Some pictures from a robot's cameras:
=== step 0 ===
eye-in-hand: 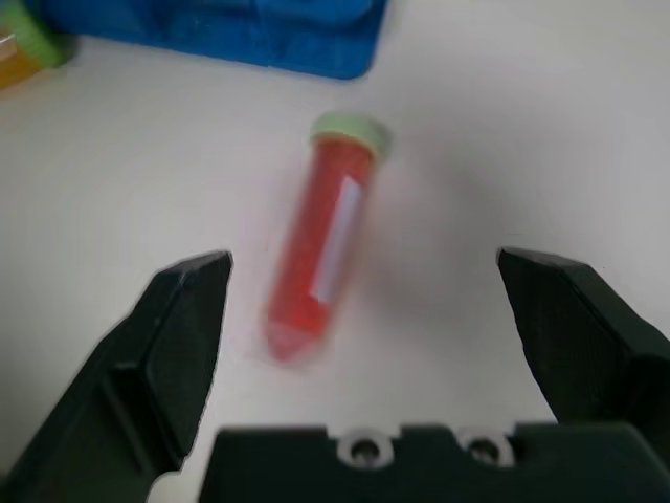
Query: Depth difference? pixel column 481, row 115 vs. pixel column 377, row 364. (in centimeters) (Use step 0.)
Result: 3.4cm
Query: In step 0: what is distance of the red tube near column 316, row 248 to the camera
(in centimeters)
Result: 17.7cm
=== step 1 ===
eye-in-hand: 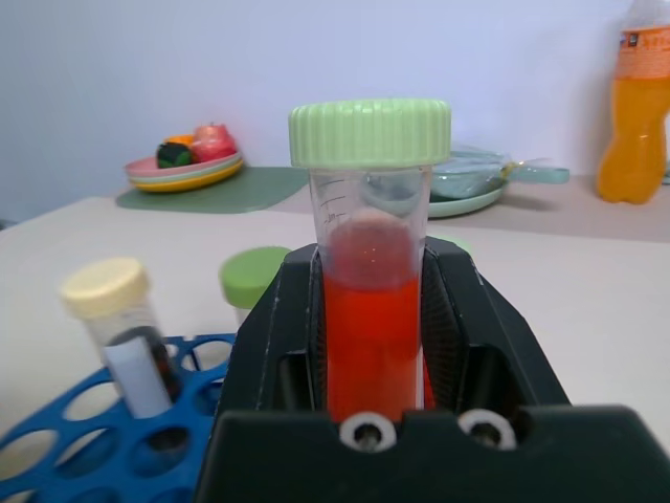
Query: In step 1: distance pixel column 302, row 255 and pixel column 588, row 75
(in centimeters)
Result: 56.3cm
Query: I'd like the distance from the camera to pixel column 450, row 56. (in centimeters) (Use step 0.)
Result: 22.9cm
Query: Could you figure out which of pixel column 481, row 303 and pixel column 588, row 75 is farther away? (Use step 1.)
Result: Pixel column 588, row 75
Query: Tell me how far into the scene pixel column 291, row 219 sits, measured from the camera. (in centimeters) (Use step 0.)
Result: 20.5cm
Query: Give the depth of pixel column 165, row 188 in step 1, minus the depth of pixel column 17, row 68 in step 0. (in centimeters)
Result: 45.1cm
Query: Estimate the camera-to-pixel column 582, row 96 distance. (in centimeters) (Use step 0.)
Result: 22.1cm
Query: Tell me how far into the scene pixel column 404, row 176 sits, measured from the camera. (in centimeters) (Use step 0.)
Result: 21.0cm
